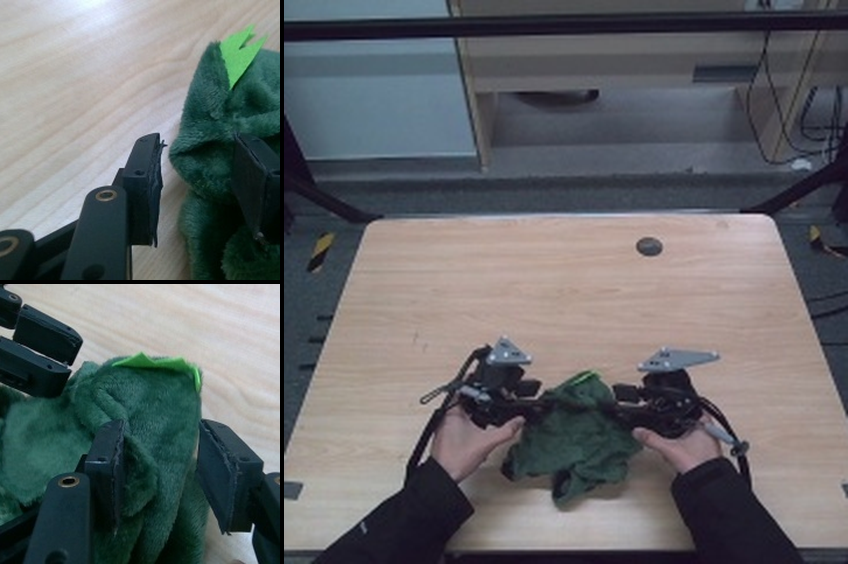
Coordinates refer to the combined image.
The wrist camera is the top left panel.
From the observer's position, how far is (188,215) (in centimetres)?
12.2

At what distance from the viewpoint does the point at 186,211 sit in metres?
0.123

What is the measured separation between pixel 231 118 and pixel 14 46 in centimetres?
17.0

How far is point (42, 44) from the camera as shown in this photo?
198 millimetres

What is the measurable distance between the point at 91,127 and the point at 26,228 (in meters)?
0.068

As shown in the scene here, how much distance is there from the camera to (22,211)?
148mm

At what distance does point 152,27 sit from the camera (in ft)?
0.699

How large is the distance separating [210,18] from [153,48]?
0.221ft

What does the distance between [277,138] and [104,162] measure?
3.98 inches

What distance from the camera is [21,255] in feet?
0.186

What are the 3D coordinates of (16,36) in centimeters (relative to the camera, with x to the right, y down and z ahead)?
(-9.0, -7.7, 20.0)

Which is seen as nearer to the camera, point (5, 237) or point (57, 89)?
point (5, 237)

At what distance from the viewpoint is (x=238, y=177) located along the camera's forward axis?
87 mm

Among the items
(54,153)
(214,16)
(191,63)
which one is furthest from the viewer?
(214,16)

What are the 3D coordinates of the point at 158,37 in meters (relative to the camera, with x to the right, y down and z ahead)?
(0.015, -0.084, 0.208)

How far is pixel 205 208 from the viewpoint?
0.356 feet

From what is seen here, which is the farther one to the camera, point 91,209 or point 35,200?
point 35,200

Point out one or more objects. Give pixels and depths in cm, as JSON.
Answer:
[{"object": "bright green felt crest", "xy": [239, 52], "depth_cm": 12.4}]
